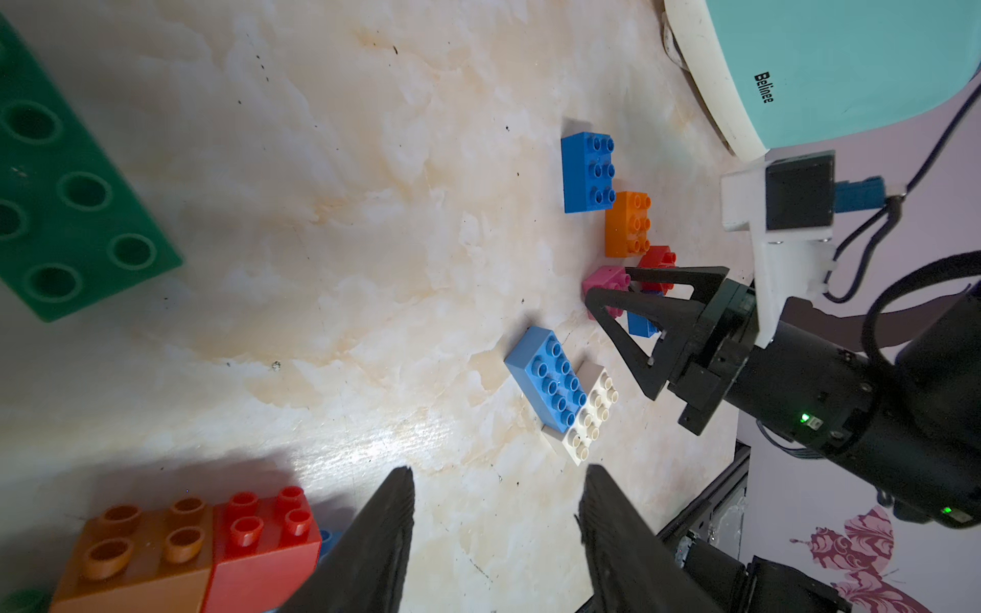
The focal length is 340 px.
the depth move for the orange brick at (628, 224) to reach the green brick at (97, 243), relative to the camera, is closer
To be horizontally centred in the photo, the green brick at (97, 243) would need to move right.
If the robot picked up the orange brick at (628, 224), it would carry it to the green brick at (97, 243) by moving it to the left in the frame.
